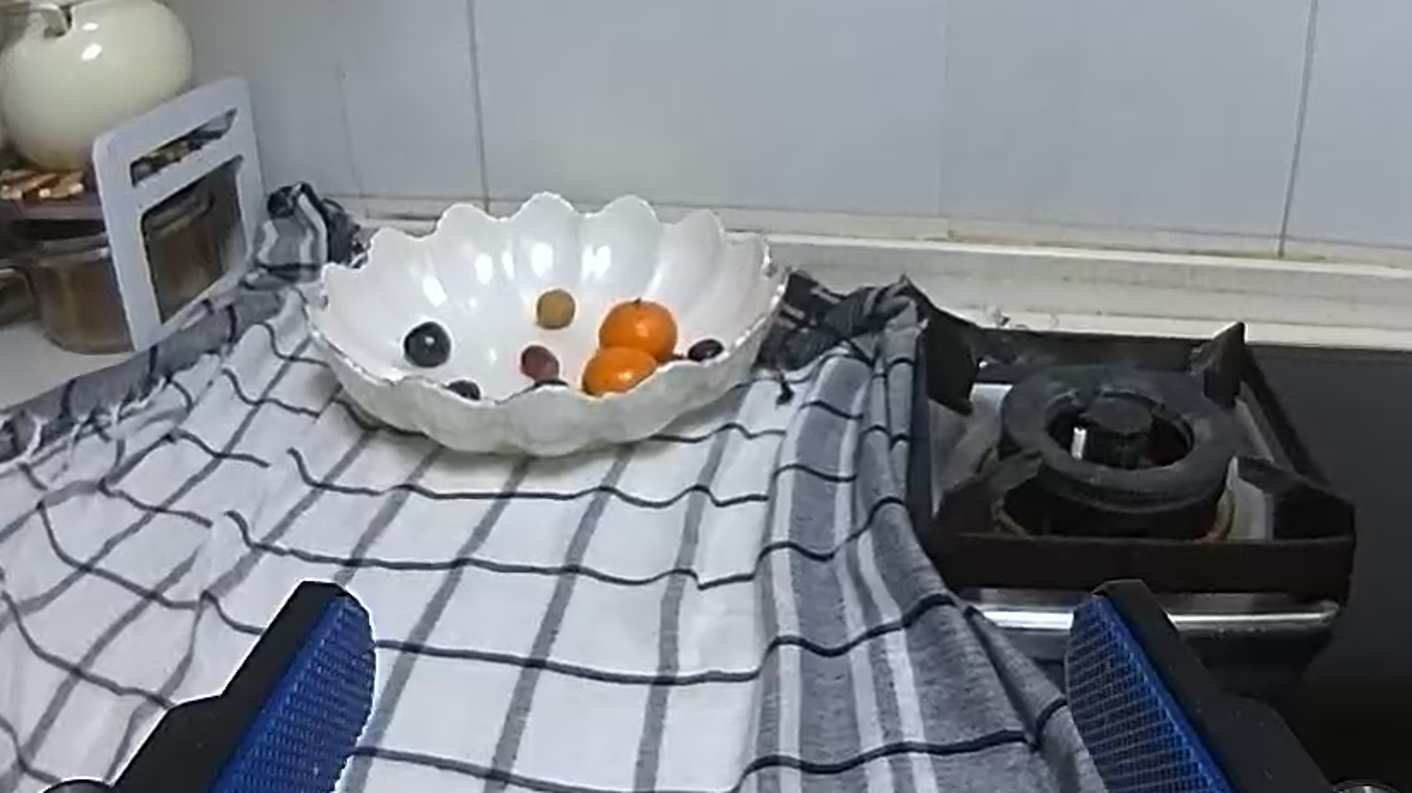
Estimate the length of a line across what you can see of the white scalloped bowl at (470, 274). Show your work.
Physical size: about 27.3 cm
Edge pixels: (311, 325), (768, 325)
Size in the image = 768 - 311 = 457 px
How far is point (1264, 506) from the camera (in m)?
0.434
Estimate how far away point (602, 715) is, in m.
0.393
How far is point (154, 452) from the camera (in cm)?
56.2
